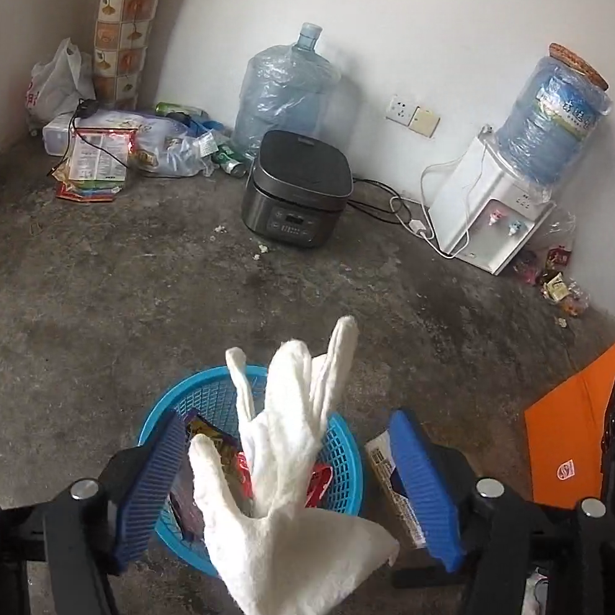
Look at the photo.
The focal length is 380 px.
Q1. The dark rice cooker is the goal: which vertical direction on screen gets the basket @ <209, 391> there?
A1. up

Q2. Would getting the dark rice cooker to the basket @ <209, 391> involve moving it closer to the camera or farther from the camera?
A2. closer

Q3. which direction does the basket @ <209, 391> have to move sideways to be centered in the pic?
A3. right

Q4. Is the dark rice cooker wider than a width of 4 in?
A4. yes

